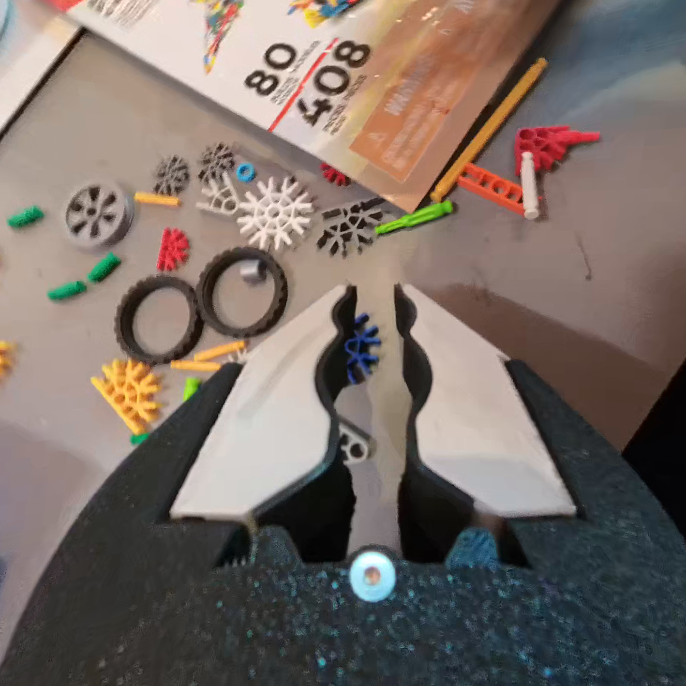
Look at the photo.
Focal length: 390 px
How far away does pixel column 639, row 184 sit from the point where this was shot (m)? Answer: ~0.159 m.
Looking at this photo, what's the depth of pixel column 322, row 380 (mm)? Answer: ~92 mm.
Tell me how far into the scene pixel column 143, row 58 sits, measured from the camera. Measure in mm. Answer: ~221 mm.
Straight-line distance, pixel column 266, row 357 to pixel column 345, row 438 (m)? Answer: ~0.086 m.
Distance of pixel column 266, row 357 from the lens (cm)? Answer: ~9.9 cm.
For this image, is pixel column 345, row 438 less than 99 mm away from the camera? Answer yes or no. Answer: No.
